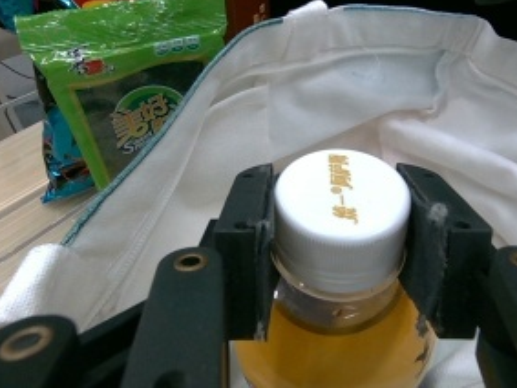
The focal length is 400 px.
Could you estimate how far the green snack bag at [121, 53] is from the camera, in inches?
The green snack bag at [121, 53] sits about 9.1 in away.
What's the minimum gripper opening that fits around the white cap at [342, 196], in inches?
Maybe 1.1 in.
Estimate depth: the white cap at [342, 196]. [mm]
It's about 86 mm away.
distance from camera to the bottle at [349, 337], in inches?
Roughly 3.5 in from the viewpoint.
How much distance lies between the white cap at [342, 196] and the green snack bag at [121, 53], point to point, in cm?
Straight line: 19.9 cm.
